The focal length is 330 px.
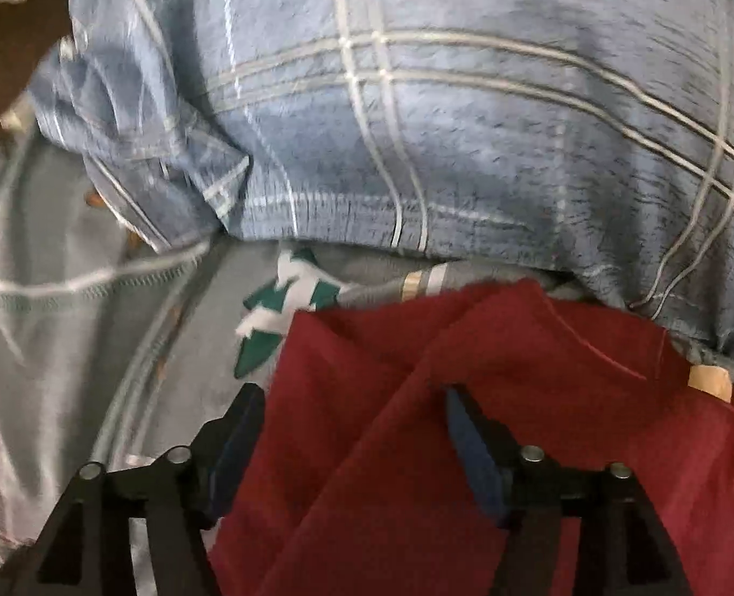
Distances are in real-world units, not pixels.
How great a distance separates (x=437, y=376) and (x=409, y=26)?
15.6 cm

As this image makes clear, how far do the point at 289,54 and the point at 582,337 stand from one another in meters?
0.213

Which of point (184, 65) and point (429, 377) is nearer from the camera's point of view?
point (429, 377)

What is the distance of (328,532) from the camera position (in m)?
0.090

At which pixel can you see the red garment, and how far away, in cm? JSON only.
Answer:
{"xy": [399, 444], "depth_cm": 10.9}

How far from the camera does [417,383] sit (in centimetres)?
12.1

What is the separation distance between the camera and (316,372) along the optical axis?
0.451ft

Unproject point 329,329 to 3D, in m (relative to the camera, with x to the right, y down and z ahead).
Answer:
(-0.017, 0.014, 0.148)

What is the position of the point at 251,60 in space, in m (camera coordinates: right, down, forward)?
(-0.070, -0.150, 0.160)

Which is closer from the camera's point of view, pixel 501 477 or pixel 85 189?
pixel 501 477

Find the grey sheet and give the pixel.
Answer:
[49, 337]

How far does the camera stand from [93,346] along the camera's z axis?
6.57 inches

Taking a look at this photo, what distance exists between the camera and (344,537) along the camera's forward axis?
3.51 inches

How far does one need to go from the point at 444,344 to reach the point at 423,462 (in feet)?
0.153

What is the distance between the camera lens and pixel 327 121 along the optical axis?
175 mm

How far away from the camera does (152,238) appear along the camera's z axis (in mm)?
201

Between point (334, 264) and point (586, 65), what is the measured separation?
0.171 metres

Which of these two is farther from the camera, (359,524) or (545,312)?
(545,312)

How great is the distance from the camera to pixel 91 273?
0.571 feet
